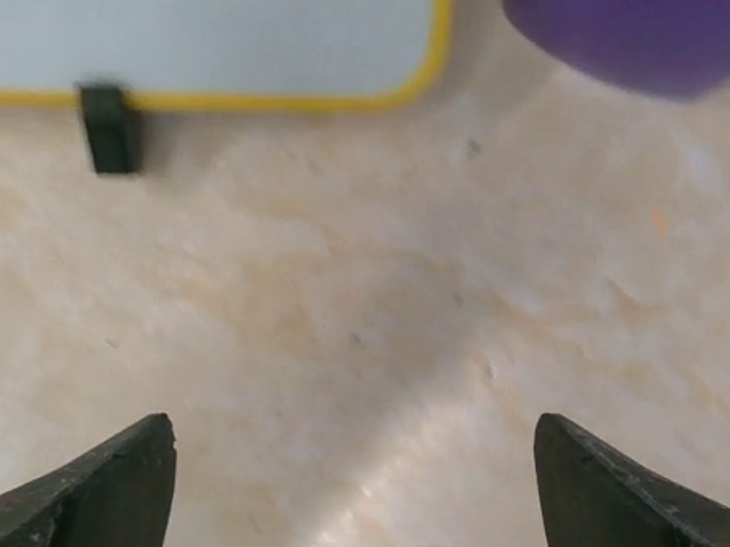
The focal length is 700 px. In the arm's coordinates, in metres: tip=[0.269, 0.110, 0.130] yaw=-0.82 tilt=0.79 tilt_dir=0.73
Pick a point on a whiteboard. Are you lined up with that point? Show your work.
Whiteboard: at (211, 23)
Spot straight below the gripper: (357, 362)
Error right in the image ≈ -0.044 m
Error up in the image ≈ 0.107 m
Image right, in the arm's axes = (cos(yaw), sin(yaw)) = (cos(-0.82), sin(-0.82)) = (0.682, -0.731)
Image up, in the arm's axes = (-sin(yaw), cos(yaw)) = (0.731, 0.682)
Move = error right × image right + error up × image up = -0.044 × (0.682, -0.731) + 0.107 × (0.731, 0.682) = (0.048, 0.105) m
Goal = tip + move = (0.269, 0.110) + (0.048, 0.105) = (0.317, 0.215) m
Length of the move = √(0.048² + 0.105²) = 0.115 m
Lined up (within 0.02 m)? 0.115 ≥ 0.02, so no
